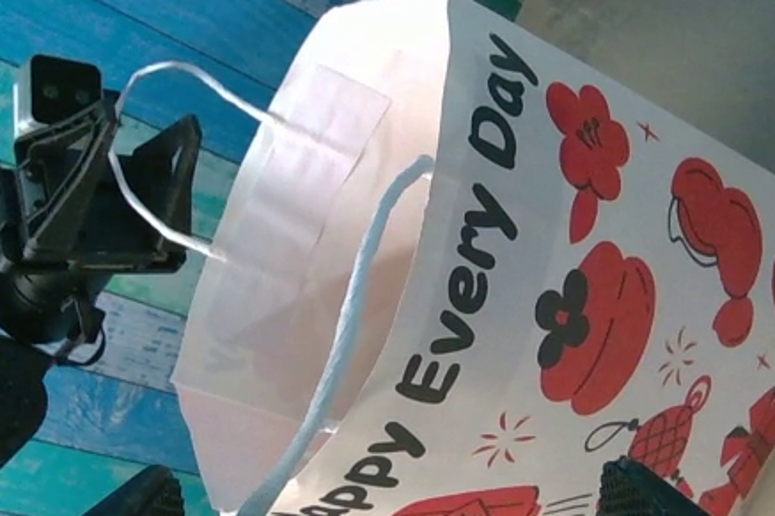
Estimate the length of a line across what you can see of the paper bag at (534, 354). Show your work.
Real size ≈ 28.2 cm
Endpoints: (231, 198), (759, 471)
Apparent size = √((759 − 231)² + (471 − 198)²) = 594 px
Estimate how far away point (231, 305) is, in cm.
34.9
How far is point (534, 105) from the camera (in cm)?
21.5
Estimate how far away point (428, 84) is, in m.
0.33
